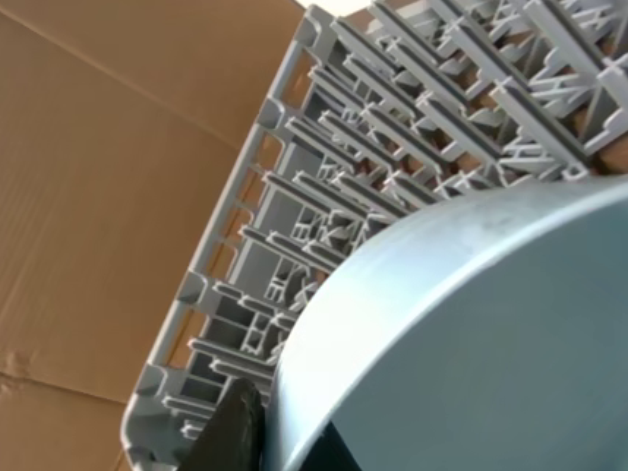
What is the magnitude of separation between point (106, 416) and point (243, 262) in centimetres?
32.3

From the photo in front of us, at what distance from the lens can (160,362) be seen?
1.427ft

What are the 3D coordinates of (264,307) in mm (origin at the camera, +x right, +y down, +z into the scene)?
(-47, 67, 437)

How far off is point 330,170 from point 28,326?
402mm

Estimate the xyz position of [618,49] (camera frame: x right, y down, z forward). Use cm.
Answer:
(17.9, -11.0, 30.0)

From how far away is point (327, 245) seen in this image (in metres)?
0.415

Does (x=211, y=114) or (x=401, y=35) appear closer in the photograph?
(x=401, y=35)

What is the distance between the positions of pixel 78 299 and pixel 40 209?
11.8cm

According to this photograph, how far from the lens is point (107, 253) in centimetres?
57.4

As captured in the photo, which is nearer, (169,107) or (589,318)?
(589,318)

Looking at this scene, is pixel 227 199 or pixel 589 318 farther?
pixel 227 199

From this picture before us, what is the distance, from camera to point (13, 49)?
0.495 meters

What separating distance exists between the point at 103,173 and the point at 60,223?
0.258ft

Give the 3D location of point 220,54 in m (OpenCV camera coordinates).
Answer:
(-0.124, -0.238, 0.616)

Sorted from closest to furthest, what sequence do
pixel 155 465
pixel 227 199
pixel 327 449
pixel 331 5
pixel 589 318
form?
pixel 327 449 → pixel 589 318 → pixel 155 465 → pixel 227 199 → pixel 331 5

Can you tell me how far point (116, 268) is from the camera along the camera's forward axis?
58.1 centimetres

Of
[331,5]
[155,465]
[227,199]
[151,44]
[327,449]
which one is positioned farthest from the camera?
[331,5]

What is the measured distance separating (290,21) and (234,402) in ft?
2.184

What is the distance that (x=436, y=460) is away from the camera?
0.130m

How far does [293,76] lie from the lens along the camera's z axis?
1.600ft

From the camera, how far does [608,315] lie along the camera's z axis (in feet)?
0.399

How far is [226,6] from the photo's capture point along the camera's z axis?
61.1cm

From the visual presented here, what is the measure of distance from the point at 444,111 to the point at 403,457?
22.5 cm
